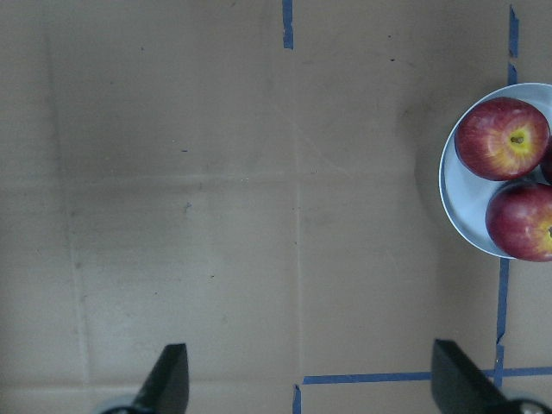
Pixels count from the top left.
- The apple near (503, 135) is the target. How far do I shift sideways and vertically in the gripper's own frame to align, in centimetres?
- Go 19.0 cm right and 10.2 cm up.
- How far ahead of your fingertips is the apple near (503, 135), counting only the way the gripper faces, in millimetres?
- 214 mm or so.
